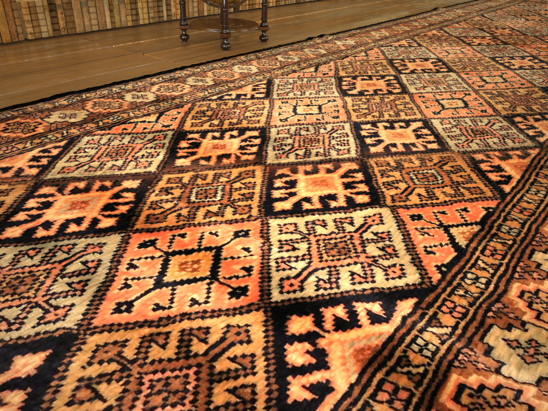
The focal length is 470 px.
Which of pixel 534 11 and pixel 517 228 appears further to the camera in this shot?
pixel 534 11

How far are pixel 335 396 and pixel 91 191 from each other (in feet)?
6.14

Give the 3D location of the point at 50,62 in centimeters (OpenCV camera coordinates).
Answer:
(-253, -172, 536)

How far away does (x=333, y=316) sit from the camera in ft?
6.37

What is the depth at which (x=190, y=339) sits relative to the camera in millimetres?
1802

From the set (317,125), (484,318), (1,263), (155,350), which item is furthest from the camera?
(317,125)

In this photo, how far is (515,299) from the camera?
206 cm

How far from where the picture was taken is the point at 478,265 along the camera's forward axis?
228 centimetres

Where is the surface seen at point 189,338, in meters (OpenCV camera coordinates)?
(-0.32, 0.47, 1.81)

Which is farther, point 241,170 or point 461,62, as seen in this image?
point 461,62

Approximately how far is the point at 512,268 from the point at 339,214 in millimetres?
899

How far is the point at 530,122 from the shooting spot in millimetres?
4080

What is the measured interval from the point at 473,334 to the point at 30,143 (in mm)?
3059

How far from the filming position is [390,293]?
207 cm

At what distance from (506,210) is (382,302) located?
121 centimetres

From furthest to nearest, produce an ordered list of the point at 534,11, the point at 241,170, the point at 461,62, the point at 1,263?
the point at 534,11, the point at 461,62, the point at 241,170, the point at 1,263

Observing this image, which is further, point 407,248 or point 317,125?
point 317,125

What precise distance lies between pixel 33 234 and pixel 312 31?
6267mm

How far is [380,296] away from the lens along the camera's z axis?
6.76 feet

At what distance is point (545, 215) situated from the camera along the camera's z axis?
107 inches

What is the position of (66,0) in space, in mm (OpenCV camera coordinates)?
(-2786, -2885, 6374)

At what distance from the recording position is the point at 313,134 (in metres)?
3.66

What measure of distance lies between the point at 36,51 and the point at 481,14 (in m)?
8.36
